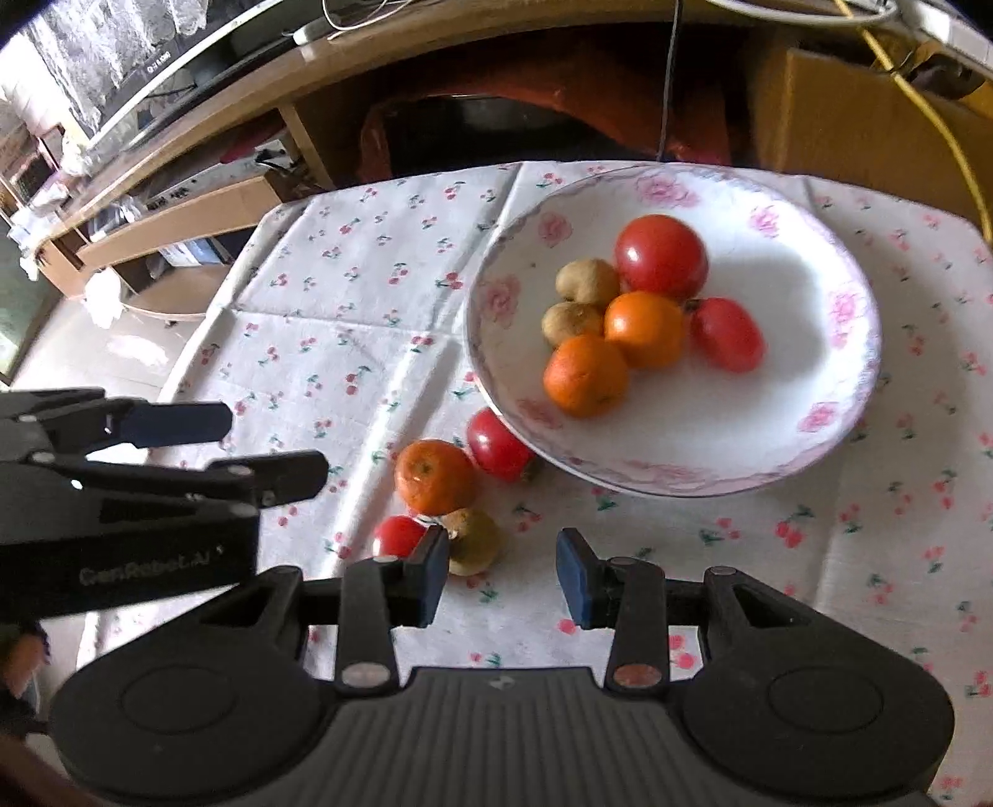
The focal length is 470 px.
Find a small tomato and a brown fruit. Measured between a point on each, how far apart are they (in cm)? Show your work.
Small tomato: pixel (398, 537), depth ≈ 17.3 cm
Brown fruit: pixel (475, 541), depth ≈ 16.6 cm
Offset across the image ≈ 3.0 cm
Depth offset = 17.3 - 16.6 = 0.7 cm
Straight-line distance = sqrt(offset across the image^2 + depth offset^2) = sqrt(3.0^2 + 0.7^2) = 3.1 cm
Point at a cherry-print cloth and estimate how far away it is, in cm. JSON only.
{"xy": [348, 298], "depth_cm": 27.6}
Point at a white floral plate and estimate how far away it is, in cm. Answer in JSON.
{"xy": [807, 435], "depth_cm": 14.1}
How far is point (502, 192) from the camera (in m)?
0.280
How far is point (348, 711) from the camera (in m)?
0.048
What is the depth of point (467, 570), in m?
0.168
